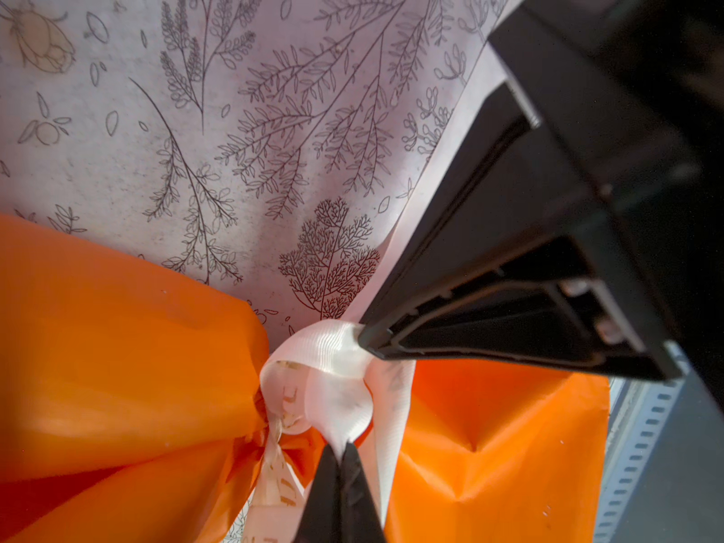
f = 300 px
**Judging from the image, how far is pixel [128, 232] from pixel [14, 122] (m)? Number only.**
0.051

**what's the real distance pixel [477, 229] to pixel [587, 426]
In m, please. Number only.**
0.131

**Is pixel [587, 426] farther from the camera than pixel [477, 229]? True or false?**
true

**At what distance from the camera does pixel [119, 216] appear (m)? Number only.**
0.125

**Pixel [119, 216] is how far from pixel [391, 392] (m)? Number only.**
0.133

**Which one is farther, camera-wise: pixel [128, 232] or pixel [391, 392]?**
pixel [128, 232]

